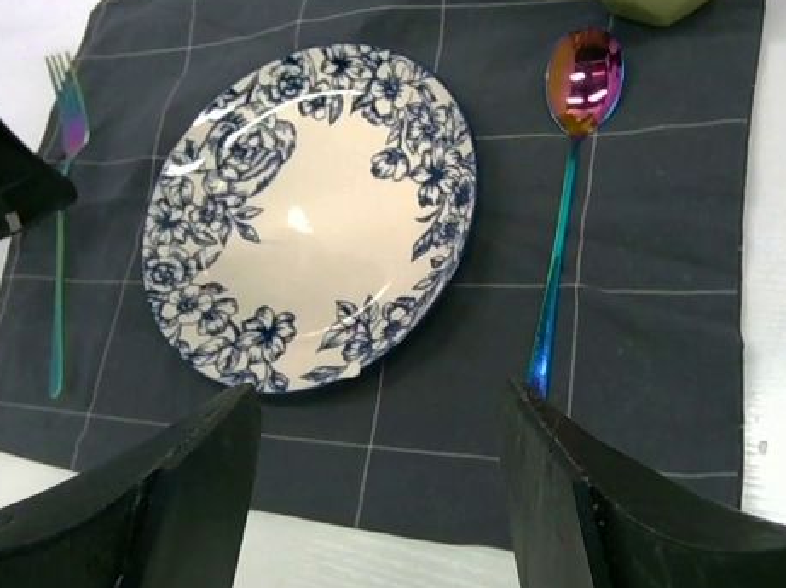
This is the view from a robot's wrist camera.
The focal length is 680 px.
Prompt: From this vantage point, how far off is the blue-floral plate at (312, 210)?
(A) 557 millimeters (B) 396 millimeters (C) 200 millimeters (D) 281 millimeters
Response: B

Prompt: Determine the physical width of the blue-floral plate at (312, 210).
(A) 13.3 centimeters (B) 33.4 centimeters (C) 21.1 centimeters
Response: C

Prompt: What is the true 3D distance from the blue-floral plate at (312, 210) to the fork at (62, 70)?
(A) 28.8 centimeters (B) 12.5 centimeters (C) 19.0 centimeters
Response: A

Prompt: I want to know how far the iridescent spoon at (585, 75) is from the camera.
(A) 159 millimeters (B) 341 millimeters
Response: B

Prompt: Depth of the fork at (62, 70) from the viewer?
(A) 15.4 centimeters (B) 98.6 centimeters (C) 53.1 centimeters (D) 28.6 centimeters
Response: C

